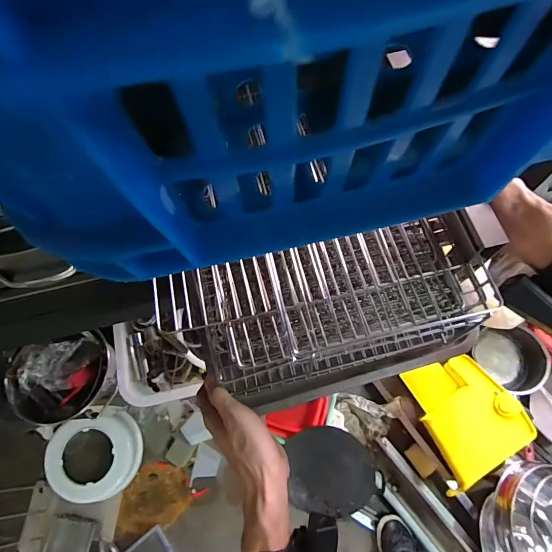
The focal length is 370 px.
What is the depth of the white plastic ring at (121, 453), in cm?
115.4
